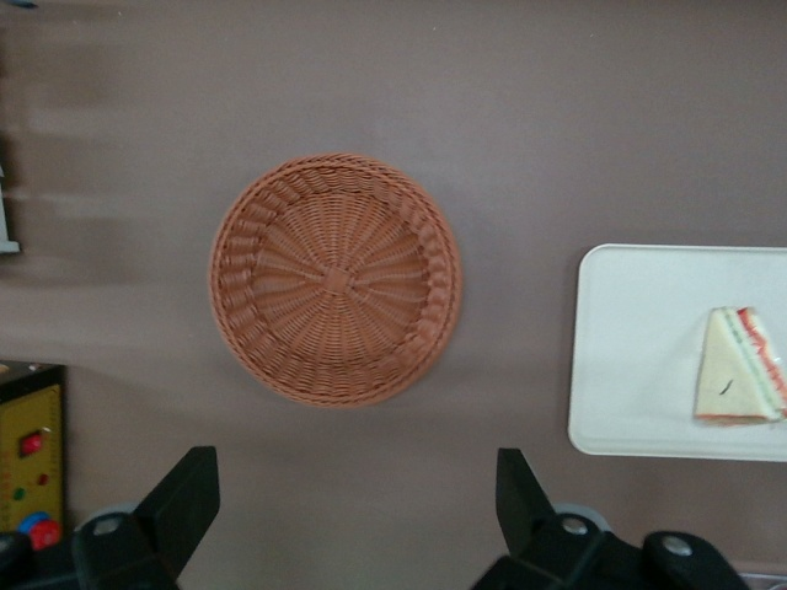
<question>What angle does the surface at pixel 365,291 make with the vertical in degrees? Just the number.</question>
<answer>89</answer>
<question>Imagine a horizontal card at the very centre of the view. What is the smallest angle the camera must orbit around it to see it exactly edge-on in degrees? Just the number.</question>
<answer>84</answer>
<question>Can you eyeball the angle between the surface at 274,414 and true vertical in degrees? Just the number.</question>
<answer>90</answer>
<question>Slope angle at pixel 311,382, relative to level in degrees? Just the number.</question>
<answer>47</answer>
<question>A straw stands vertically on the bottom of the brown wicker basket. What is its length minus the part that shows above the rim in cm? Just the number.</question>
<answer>4</answer>
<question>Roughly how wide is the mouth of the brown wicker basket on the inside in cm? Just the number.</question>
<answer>28</answer>
